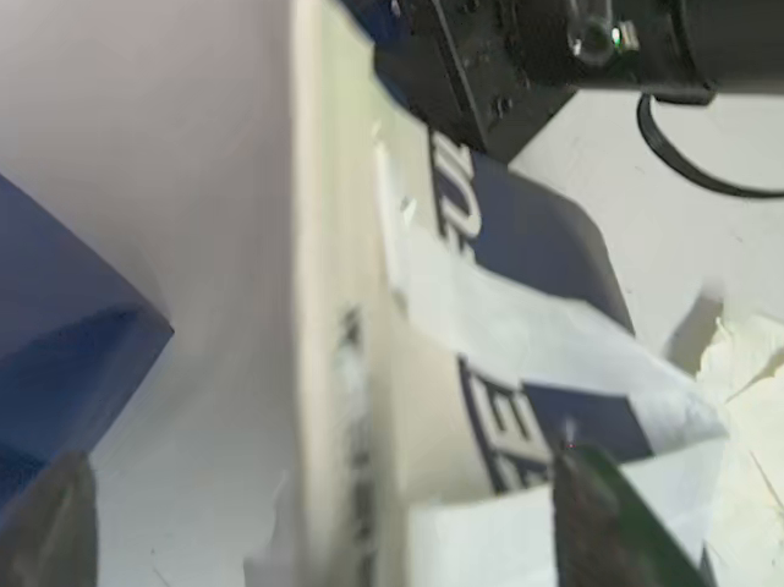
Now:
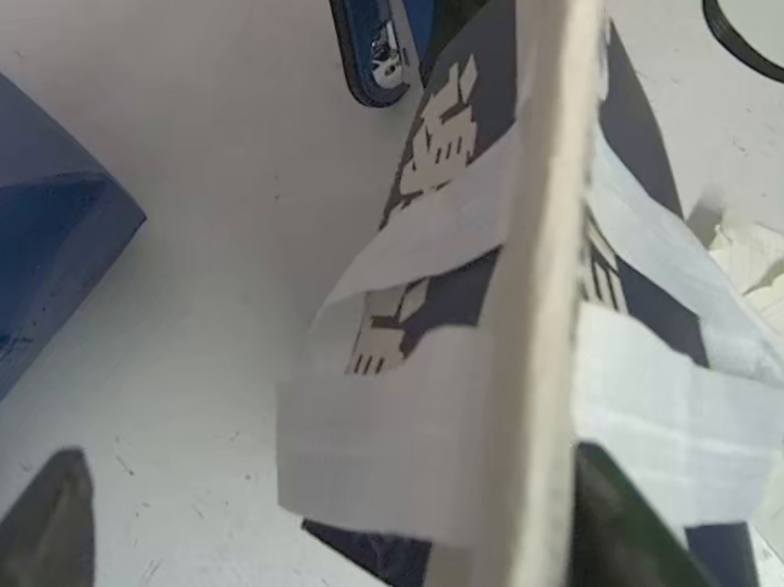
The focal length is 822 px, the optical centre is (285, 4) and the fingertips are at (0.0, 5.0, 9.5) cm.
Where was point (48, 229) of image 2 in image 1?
[87, 358]
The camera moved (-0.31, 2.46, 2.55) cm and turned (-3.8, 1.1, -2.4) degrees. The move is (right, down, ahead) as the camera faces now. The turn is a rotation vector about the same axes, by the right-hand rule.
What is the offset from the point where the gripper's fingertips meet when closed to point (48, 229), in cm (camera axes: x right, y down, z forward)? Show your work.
Same point in image 1: (87, 358)
Lens distortion: small, but non-square pixels can throw off triangulation
Estimated depth ≈ 24.8 cm
Right of the camera ≈ -7.2 cm
Down from the camera ≈ 6.4 cm
From the fingertips = (right, down, depth) - fingertips = (-7.2, 6.4, 24.8) - (0.0, 5.0, 9.5) = (-7.2, 1.4, 15.3) cm
Between the fingers? no
